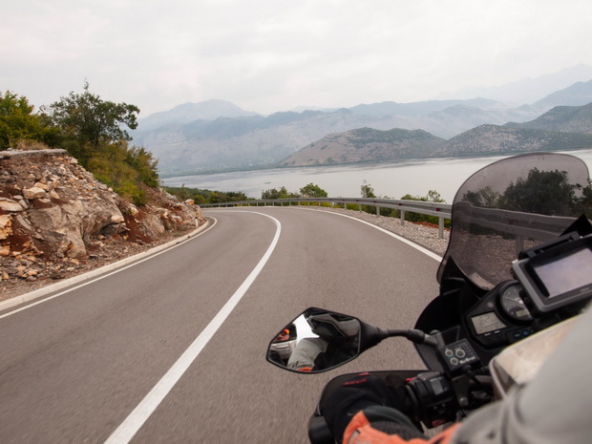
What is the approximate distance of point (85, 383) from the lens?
3752 mm

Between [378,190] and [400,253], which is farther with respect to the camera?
[378,190]

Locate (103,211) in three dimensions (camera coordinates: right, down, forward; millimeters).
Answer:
(-6906, -377, 13758)

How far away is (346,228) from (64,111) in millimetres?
17622

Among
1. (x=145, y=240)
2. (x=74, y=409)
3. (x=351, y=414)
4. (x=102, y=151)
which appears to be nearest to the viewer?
(x=351, y=414)

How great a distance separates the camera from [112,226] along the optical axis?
1445 cm

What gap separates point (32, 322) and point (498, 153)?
2060 inches

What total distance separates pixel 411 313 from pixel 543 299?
3.62 meters

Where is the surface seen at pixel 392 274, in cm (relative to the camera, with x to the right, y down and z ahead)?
(176, 96, 698)

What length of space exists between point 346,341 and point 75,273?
10.7m

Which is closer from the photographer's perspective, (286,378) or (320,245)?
(286,378)

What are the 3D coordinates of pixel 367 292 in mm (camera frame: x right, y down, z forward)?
(1103, 1096, 5945)

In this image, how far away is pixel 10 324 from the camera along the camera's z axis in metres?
6.29

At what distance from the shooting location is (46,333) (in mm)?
5492

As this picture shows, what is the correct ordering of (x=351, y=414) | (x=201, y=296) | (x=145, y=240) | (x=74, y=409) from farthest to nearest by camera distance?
(x=145, y=240) → (x=201, y=296) → (x=74, y=409) → (x=351, y=414)

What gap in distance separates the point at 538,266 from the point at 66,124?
79.2 ft

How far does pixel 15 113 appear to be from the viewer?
56.2 feet

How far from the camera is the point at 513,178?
207cm

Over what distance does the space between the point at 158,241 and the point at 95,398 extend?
13.8m

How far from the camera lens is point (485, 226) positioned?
215 centimetres

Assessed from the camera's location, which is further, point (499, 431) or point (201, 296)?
point (201, 296)

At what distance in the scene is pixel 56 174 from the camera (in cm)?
1338

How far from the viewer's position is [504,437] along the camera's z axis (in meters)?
0.64
